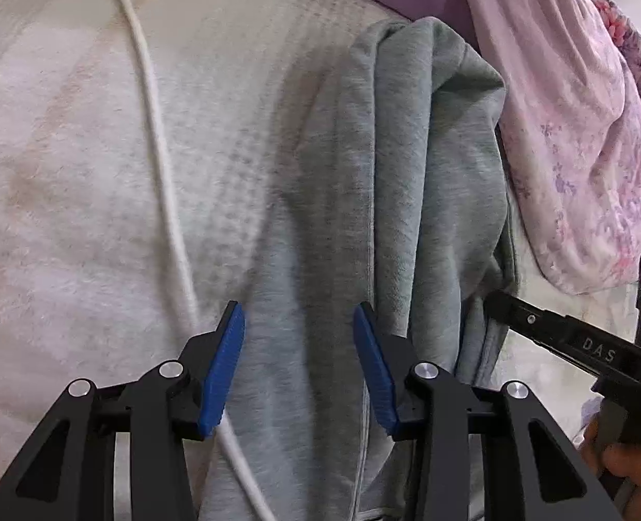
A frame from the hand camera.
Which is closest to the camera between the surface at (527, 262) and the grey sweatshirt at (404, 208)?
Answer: the grey sweatshirt at (404, 208)
